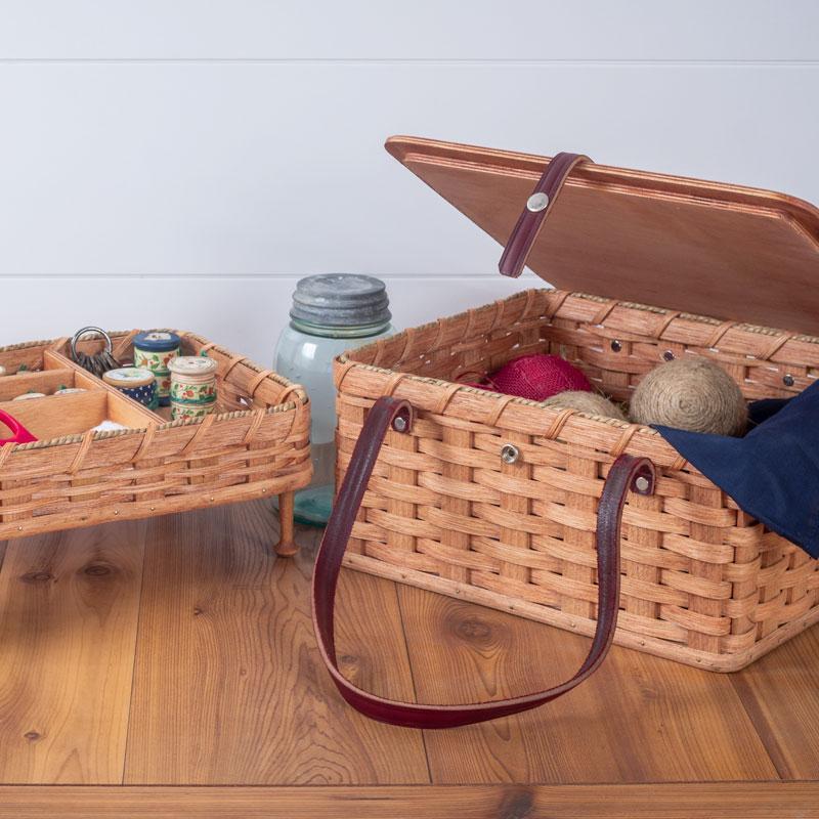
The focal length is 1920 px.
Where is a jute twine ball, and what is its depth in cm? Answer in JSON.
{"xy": [690, 398], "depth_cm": 124.1}
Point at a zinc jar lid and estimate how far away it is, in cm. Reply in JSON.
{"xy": [341, 300], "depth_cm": 135.9}
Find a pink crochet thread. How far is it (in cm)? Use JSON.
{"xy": [536, 378], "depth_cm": 135.1}
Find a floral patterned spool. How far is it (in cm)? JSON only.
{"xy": [158, 358], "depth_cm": 138.0}
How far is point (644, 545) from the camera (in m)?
1.18
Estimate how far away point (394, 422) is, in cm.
122.8
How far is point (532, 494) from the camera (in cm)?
120.3
